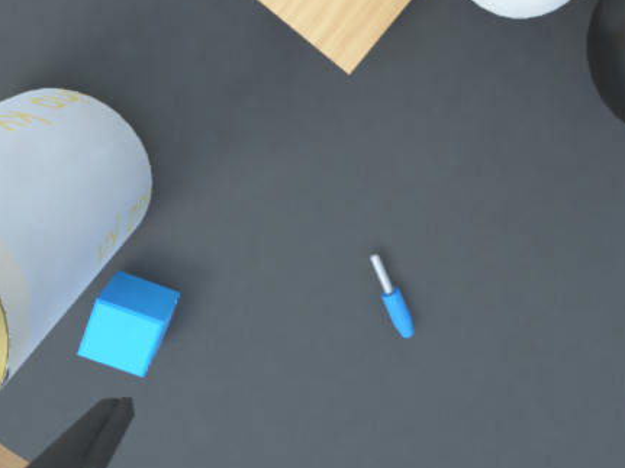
Input: Which one's nearer, the spot at column 255, row 306 or the spot at column 569, row 78?
A) the spot at column 569, row 78 B) the spot at column 255, row 306
Output: A
Input: what depth is the block at column 128, row 323 at
A) 18 centimeters B) 27 centimeters
Output: B
Input: Camera distance of the spot at column 461, row 134?
A) 26 centimeters B) 57 centimeters
Output: A
Input: How far is the plug at column 393, row 299 from where the picture was taken?
A) 28 centimeters B) 3 centimeters C) 7 centimeters D) 14 centimeters
Output: A
Input: Which is the far one, the spot at column 608, row 10 or the spot at column 358, row 225?
A) the spot at column 608, row 10 B) the spot at column 358, row 225
Output: B
